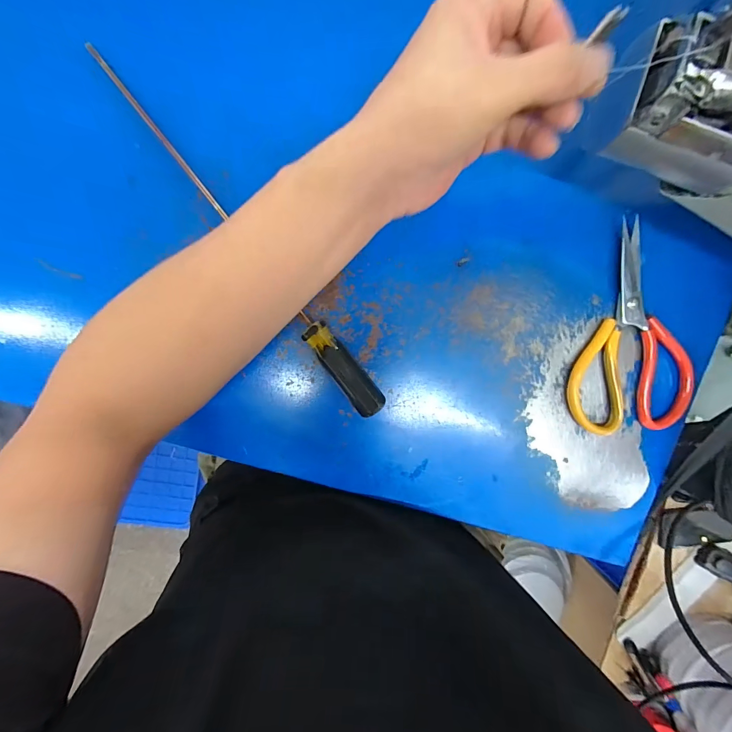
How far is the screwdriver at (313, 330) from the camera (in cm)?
29.8
